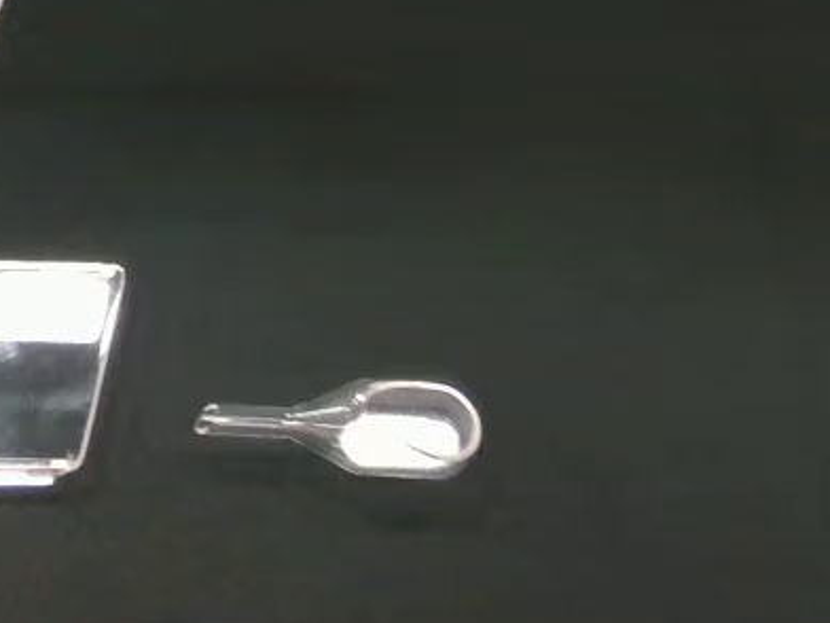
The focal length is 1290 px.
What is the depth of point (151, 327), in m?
0.53
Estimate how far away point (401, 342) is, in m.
0.53
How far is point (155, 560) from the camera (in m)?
0.46
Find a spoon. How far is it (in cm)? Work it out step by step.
Location: (361, 426)
Edges: (195, 430), (481, 430)
Apparent span = 481 - 195 = 286 px
Real span ≈ 10.9 cm
Distance from the camera = focal length × real span / apparent span = 1290 × 10.9 / 286 = 49.2 cm
